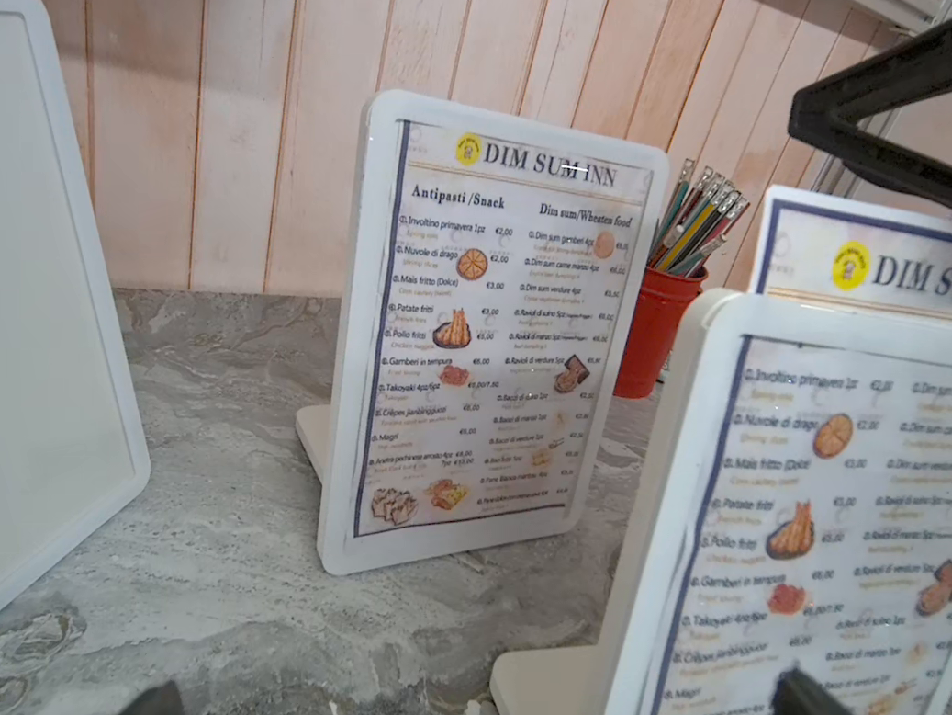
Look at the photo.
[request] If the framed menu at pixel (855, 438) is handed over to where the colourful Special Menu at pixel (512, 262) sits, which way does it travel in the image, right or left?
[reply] left
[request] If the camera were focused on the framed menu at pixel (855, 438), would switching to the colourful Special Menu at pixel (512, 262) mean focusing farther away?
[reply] yes
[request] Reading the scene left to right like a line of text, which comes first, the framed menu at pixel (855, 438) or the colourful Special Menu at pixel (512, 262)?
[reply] the colourful Special Menu
